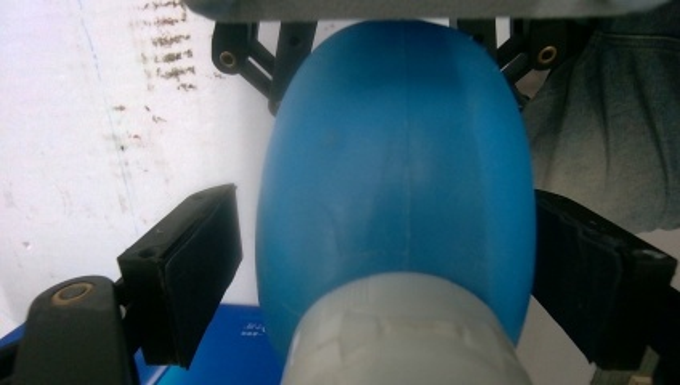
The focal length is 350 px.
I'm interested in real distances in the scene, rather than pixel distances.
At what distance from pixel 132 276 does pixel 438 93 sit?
0.07 metres

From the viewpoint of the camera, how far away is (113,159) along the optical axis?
11.16 inches

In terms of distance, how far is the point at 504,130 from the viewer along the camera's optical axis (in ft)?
0.22

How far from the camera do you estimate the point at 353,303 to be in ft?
0.19

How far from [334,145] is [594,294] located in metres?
0.06

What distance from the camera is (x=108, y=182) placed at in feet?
0.95

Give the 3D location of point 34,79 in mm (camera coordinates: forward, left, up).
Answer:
(267, 236, 88)

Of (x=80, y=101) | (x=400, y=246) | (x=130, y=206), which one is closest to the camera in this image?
(x=400, y=246)

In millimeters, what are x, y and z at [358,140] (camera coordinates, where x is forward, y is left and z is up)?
(66, -3, 10)

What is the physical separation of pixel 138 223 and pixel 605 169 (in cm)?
46.9

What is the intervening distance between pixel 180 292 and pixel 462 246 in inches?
2.32

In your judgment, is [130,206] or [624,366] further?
[130,206]

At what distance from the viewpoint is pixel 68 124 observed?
0.908 ft

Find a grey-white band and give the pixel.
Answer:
[401,329]

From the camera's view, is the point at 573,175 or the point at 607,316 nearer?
the point at 607,316

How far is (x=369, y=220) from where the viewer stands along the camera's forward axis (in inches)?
2.52

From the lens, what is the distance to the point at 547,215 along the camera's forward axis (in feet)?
0.28

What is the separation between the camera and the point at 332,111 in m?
0.07
